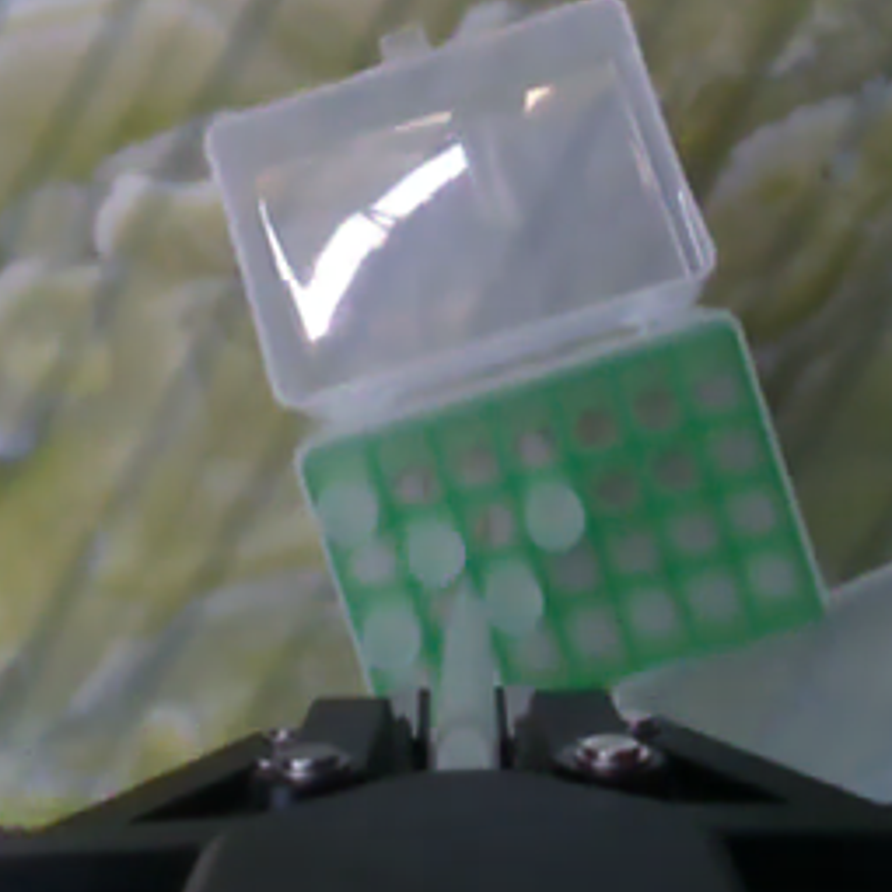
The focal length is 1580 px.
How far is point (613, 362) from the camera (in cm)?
41.6
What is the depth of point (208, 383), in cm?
55.0
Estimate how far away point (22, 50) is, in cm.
54.0
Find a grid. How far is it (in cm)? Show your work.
Location: (575, 498)
Opposite edges: (344, 601), (778, 465)
Span in pixels = sqrt((778 - 344)^2 + (601 - 465)^2) = 455 px
True span ≈ 11.9 cm
Distance from the camera = focal length * true span / span in pixels = 1580 * 11.9 / 455 = 41.3 cm
